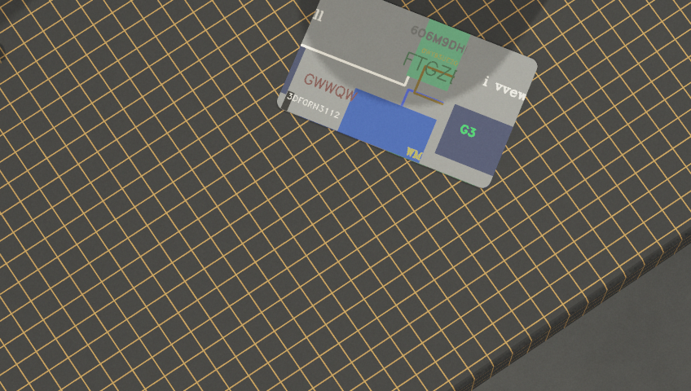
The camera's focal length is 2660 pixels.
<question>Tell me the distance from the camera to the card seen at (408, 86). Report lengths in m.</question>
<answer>About 1.002 metres</answer>
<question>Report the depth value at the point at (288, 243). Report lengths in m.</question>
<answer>About 0.988 metres</answer>
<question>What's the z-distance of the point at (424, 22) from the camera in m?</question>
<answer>About 1.007 metres</answer>
